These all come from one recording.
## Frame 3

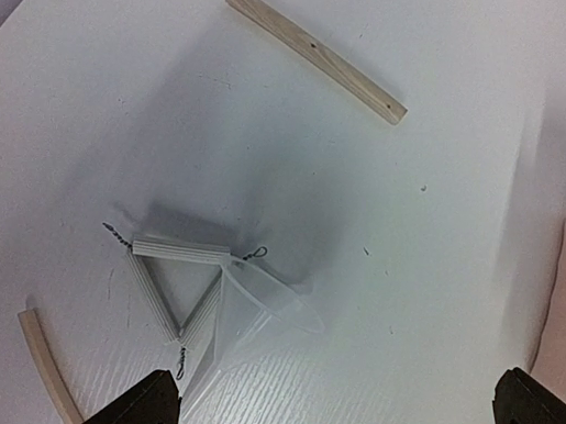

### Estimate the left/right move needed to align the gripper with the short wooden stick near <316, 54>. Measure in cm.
Left 1.5 centimetres.

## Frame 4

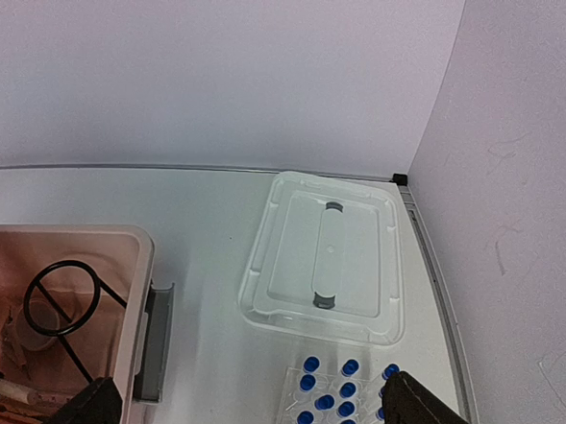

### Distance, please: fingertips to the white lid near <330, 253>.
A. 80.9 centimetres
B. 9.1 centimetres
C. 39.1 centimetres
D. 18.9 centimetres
C. 39.1 centimetres

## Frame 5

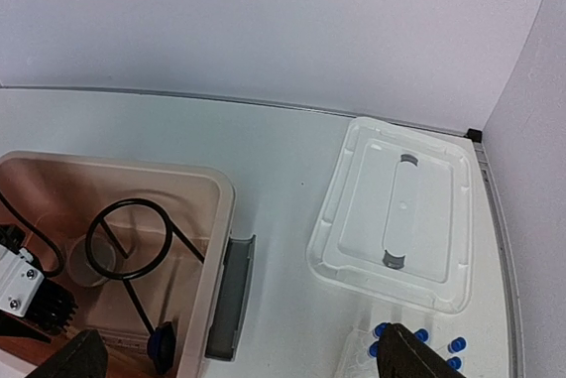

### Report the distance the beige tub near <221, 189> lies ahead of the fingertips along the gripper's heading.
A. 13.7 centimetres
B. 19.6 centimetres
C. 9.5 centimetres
B. 19.6 centimetres

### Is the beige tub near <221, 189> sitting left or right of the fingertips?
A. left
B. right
A. left

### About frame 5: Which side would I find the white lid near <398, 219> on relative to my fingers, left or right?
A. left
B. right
B. right

